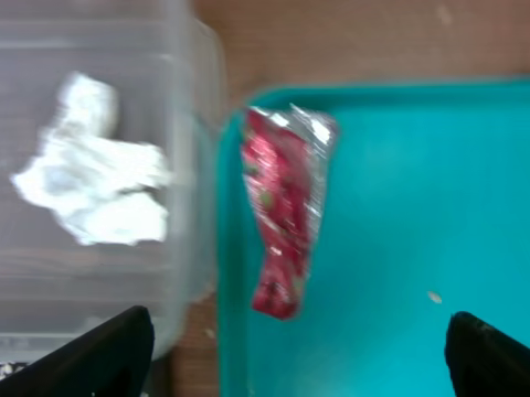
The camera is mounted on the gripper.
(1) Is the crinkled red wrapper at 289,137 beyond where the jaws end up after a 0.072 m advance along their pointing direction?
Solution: yep
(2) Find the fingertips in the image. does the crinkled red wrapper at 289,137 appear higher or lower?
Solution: higher
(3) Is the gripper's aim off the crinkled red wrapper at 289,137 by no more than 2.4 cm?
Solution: yep
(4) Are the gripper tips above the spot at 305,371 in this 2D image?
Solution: yep
